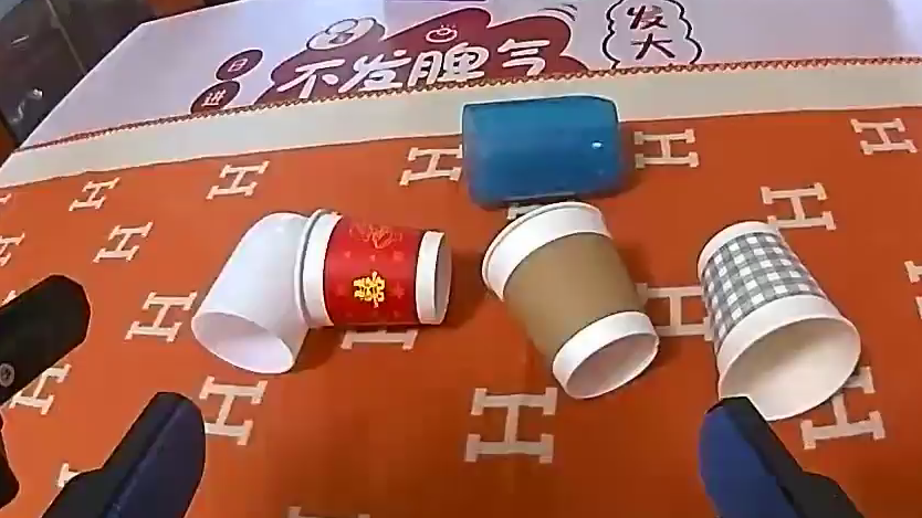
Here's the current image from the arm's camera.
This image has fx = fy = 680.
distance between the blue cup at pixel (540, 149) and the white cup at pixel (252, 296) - 0.202 m.
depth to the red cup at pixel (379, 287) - 0.370 m.
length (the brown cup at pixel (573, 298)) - 0.106 m.
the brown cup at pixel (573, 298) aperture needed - 0.062 m.
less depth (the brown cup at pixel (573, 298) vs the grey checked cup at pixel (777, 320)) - The grey checked cup.
